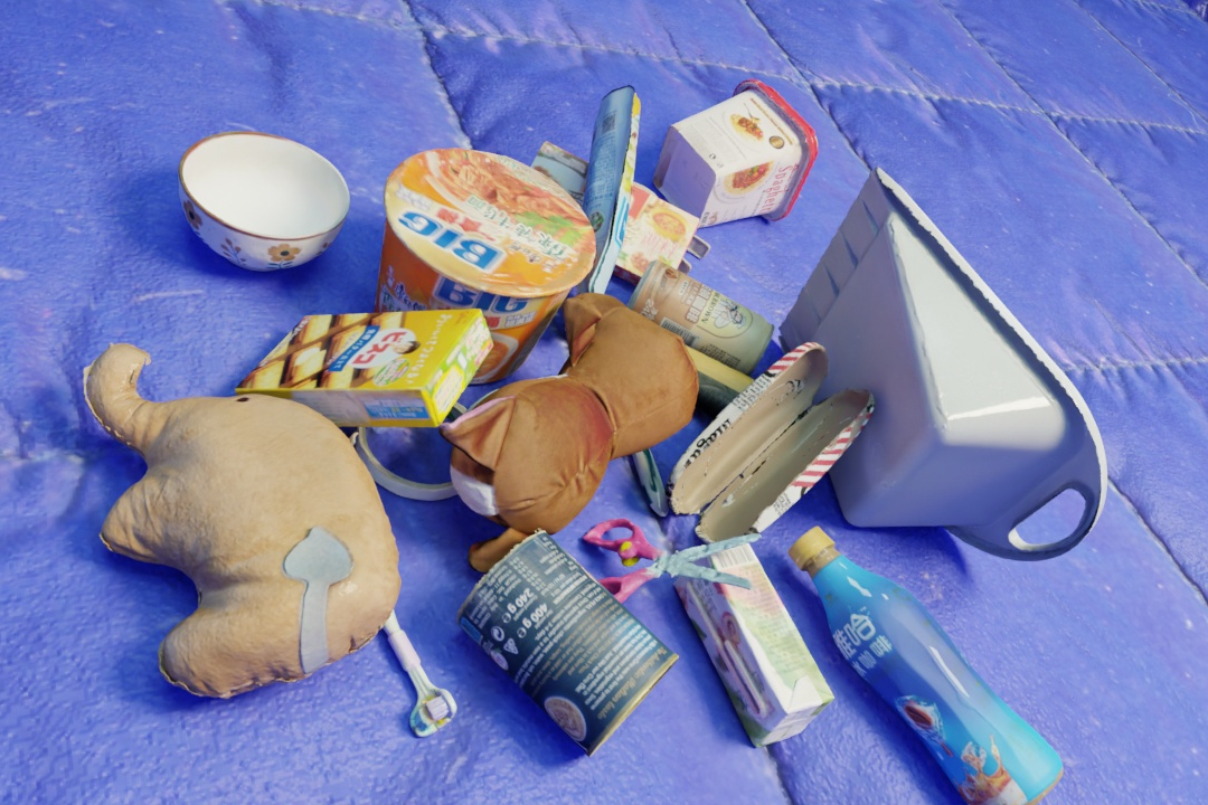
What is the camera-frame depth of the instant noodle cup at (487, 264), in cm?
73.8
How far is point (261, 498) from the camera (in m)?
0.527
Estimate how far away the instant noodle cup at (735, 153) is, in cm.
99.7
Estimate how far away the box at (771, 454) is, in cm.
73.0
